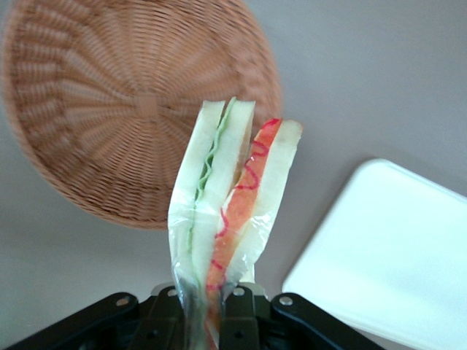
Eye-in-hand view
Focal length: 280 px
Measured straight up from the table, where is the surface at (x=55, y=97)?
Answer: around 0.017 m
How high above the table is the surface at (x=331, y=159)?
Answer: around 0.000 m
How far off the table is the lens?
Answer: around 0.359 m
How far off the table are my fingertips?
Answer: around 0.226 m
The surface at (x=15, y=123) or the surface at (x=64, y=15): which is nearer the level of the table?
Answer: the surface at (x=64, y=15)
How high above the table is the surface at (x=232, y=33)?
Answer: around 0.032 m
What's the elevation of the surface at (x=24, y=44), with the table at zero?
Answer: around 0.042 m
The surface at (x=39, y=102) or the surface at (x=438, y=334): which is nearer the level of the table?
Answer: the surface at (x=438, y=334)
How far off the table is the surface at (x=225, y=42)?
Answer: around 0.016 m
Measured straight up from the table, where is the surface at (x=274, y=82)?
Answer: around 0.055 m
